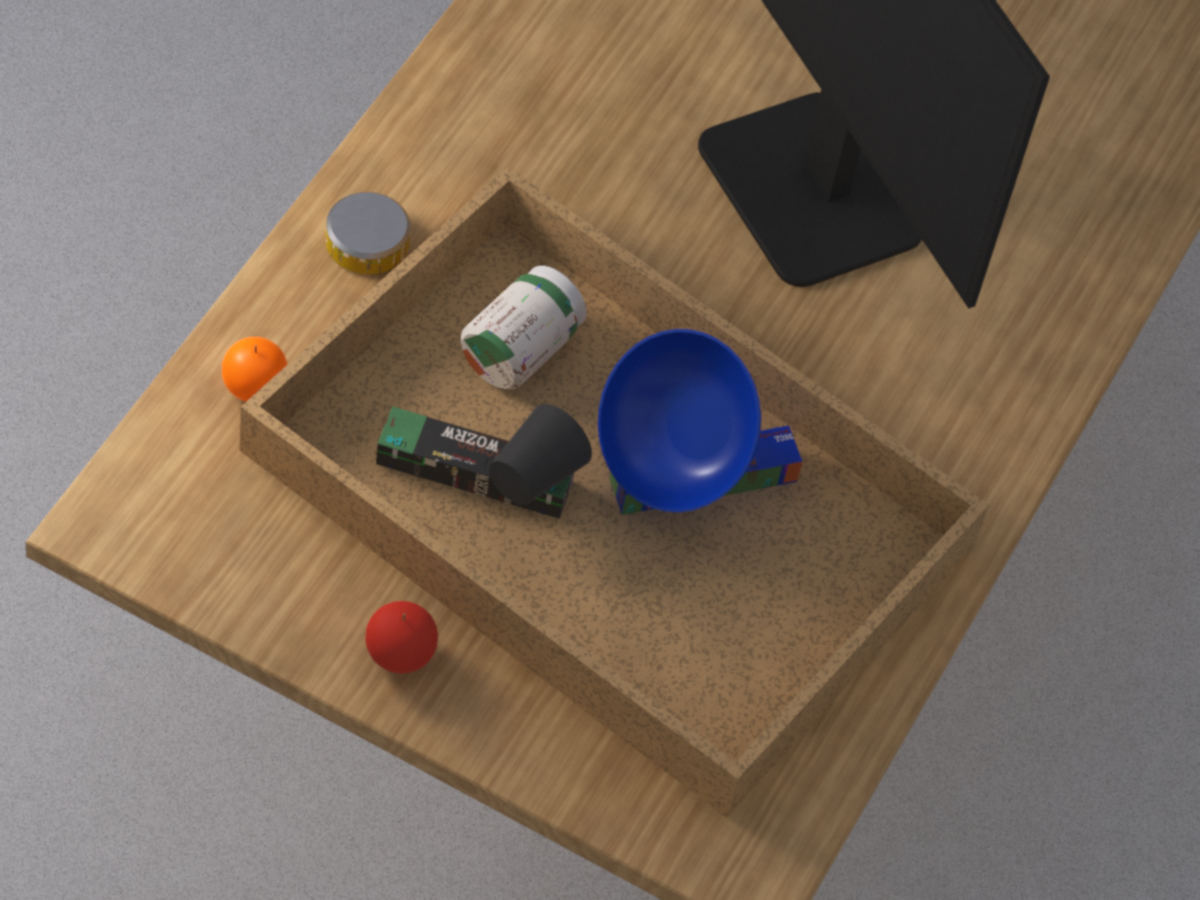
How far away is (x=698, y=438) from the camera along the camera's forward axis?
10.992 ft

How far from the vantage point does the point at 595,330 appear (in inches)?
137.66

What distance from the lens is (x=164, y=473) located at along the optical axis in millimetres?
3352

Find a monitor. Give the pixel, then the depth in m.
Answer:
[913,122], 3.349 m

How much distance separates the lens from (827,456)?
3440 mm

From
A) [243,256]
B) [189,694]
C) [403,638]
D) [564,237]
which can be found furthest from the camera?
[243,256]

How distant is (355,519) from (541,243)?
1.304ft

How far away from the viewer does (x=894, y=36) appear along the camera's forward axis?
10.906 ft

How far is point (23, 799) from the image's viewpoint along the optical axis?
392.9 cm

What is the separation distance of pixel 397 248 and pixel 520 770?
23.03 inches

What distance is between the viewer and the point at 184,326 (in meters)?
4.315

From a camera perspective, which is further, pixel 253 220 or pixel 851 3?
pixel 253 220

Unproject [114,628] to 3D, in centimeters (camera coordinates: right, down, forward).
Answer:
(-56.6, 20.8, 406.5)

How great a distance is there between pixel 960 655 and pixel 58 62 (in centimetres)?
140.7

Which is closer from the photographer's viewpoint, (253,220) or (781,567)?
(781,567)

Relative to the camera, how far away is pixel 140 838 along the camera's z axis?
3917mm

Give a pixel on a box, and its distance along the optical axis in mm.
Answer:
(453,458), 3348 mm

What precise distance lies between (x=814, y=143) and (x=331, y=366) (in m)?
0.569

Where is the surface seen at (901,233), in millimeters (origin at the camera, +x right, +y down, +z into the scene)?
(311, -223, 3597)
